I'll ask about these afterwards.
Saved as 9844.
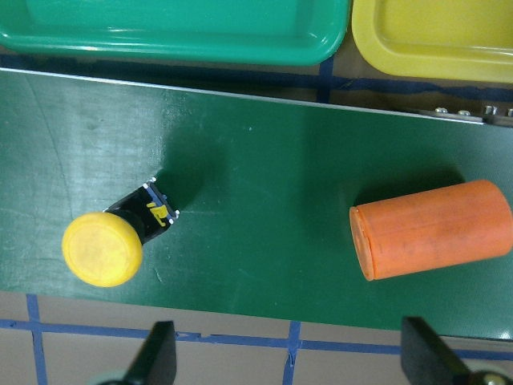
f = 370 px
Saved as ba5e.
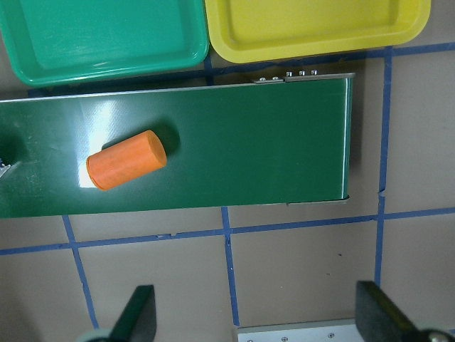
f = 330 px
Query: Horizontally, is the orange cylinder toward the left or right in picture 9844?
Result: right
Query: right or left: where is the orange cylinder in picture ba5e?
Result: left
